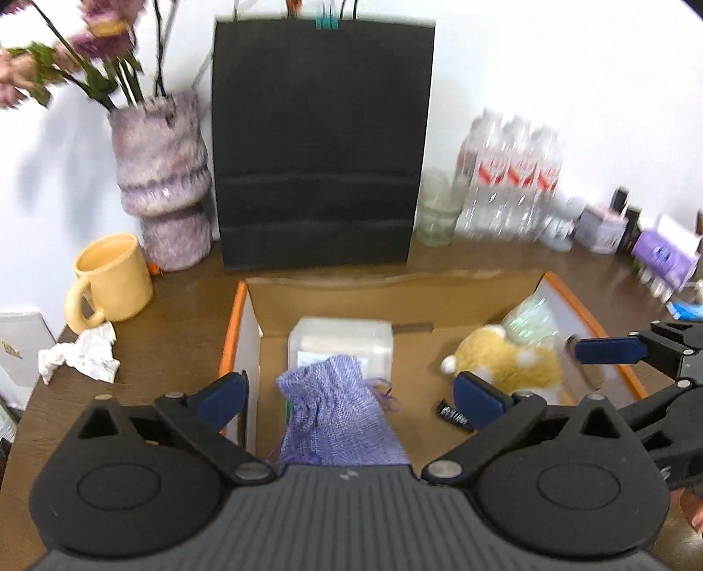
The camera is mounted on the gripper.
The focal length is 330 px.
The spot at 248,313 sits 28.6 centimetres from the camera.
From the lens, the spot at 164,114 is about 29.3 centimetres away.
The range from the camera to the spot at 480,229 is 55.5 centimetres.
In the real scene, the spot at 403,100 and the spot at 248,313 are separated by 29.0 centimetres, point to point.
